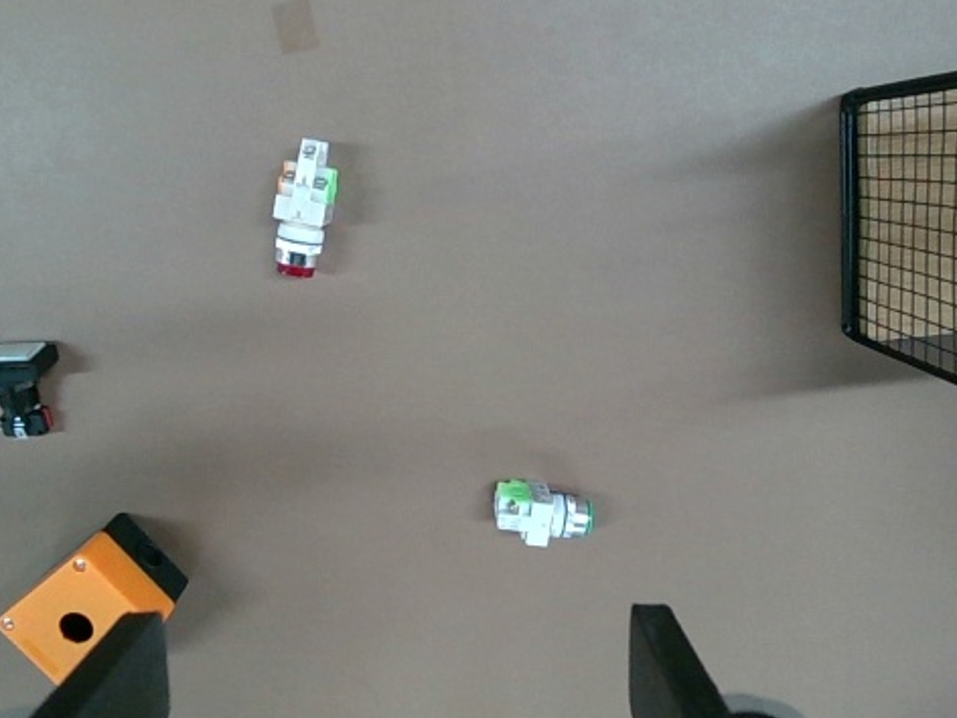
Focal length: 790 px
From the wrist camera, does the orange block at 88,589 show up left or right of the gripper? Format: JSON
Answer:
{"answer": "left"}
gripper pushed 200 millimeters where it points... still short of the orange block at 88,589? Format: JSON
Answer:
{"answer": true}
